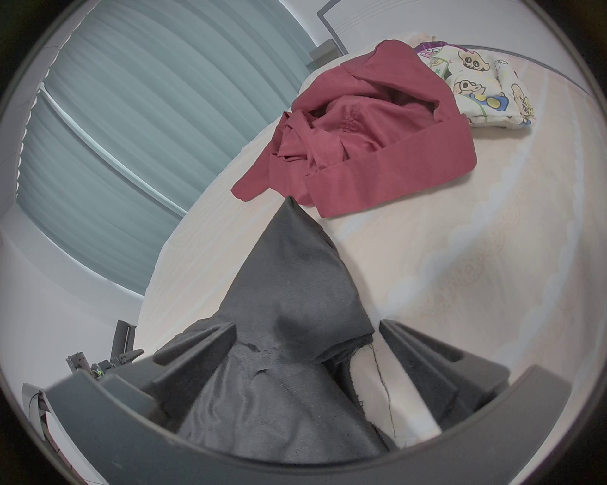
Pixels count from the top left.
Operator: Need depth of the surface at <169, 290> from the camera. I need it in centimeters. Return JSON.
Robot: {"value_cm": 41.6}
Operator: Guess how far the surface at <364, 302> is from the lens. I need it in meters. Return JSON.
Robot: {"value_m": 0.107}
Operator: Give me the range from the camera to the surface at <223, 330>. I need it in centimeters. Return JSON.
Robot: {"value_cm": 7.7}
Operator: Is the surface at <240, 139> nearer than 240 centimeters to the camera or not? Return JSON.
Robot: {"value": true}
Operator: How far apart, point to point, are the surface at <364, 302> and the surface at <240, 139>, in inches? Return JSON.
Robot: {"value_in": 56.5}
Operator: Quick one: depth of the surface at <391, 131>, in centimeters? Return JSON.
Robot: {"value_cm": 12.9}
